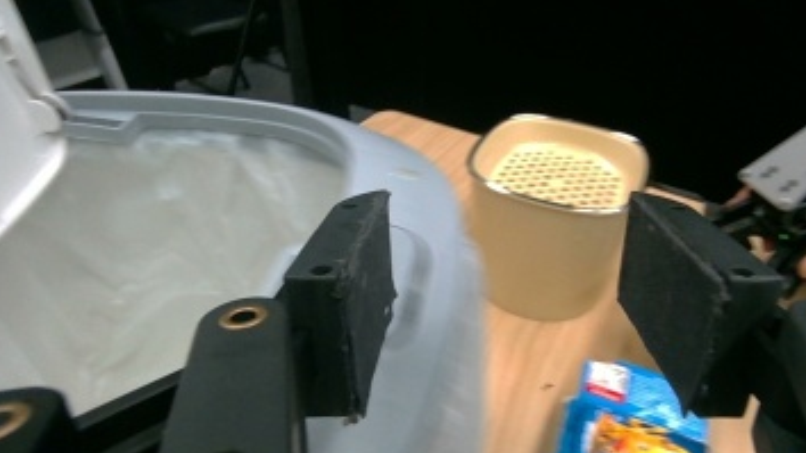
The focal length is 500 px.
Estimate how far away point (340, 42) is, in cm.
153.3
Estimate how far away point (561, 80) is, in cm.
121.6
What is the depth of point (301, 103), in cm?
162.0
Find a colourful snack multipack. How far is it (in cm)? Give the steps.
Position in the image: (627, 451)
Endpoints: (561, 440), (706, 440)
Span in the image = 706 - 561 = 145 px
True span ≈ 9.6 cm
Distance = focal length · true span / span in the image = 500 · 9.6 / 145 = 33.1 cm
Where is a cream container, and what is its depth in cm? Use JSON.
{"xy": [556, 231], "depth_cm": 37.7}
